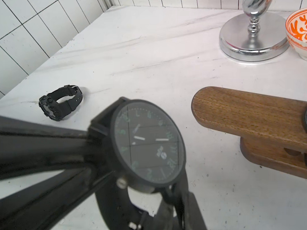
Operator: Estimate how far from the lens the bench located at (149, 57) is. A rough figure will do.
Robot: 48 centimetres
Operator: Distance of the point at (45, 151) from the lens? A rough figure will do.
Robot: 8 centimetres
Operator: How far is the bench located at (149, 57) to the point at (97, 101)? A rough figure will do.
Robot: 16 centimetres
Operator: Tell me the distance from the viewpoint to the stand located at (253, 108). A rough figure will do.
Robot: 21 centimetres
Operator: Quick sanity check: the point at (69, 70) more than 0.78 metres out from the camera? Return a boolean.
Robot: false
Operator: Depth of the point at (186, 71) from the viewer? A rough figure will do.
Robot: 40 centimetres
